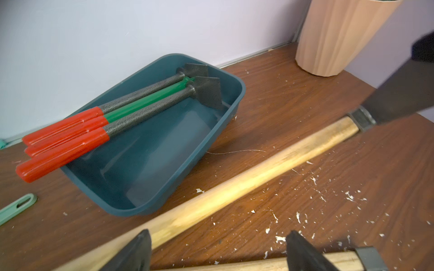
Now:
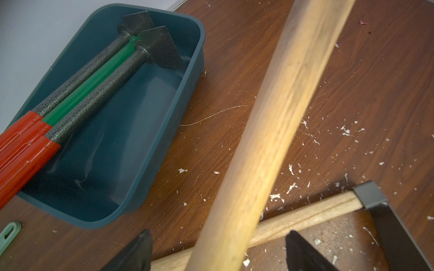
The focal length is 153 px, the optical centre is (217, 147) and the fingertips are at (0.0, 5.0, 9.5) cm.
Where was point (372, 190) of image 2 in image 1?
[373, 255]
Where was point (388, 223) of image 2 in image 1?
out of view
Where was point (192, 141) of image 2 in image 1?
[214, 167]
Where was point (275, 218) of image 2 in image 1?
[279, 259]
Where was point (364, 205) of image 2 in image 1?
[366, 268]
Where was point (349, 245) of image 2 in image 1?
out of view
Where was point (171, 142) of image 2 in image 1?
[196, 163]
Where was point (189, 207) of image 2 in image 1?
[199, 226]
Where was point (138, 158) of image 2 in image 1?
[163, 169]
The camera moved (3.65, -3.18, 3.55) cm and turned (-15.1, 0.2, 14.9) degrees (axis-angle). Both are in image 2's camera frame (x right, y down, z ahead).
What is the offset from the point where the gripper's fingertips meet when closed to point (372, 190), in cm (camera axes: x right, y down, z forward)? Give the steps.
Same point in image 1: (373, 255)
Lens distortion: small, but non-square pixels can throw off triangulation
Depth by eye ~ 20.5 cm
Right of the camera ~ 20.9 cm
Down from the camera ~ 5.3 cm
From the fingertips = (right, down, depth) - fingertips = (20.9, 5.3, 20.5) - (0.0, 5.0, 9.5) = (20.9, 0.3, 11.0) cm
Between the fingers? no
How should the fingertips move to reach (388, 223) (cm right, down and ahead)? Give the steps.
Same point in image 1: out of view, so can't triangulate
Depth by eye ~ 19.6 cm
Right of the camera ~ 22.1 cm
Down from the camera ~ 9.1 cm
From the fingertips = (right, down, depth) - fingertips = (22.1, 9.1, 19.6) - (0.0, 5.0, 9.5) = (22.1, 4.1, 10.1) cm
Between the fingers? no
